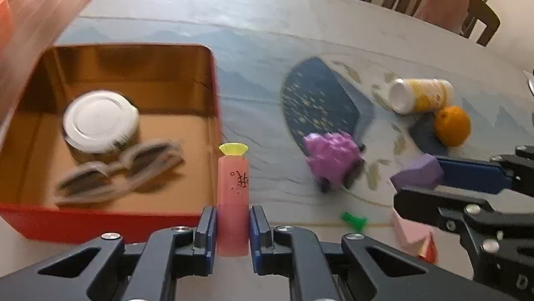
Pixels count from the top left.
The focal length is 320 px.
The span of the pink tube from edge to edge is 1.4 centimeters.
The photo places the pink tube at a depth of 15.2 centimeters.
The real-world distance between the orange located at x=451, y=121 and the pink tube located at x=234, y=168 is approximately 33.2 centimeters.
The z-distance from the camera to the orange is 33.2 centimeters.
